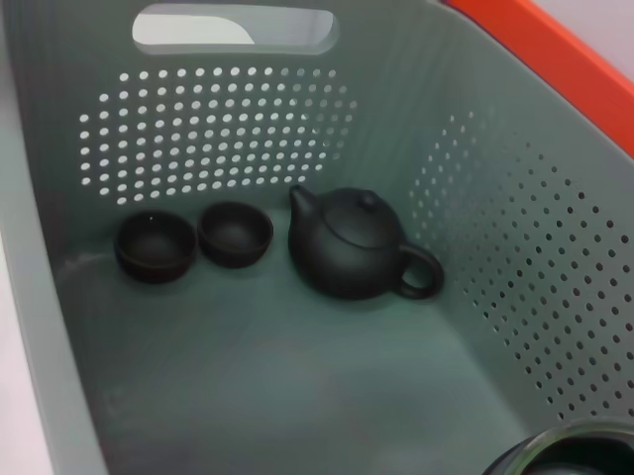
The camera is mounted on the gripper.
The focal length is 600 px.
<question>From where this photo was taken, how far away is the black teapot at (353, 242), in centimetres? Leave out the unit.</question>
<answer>37.4</answer>
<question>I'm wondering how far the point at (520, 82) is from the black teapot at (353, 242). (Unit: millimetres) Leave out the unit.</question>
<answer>132</answer>
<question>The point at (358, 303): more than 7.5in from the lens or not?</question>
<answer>Yes.</answer>
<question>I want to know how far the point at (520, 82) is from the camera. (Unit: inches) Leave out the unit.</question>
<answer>12.9</answer>
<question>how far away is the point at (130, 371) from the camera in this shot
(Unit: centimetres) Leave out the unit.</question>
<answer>32.6</answer>
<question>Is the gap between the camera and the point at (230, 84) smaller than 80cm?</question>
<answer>Yes.</answer>
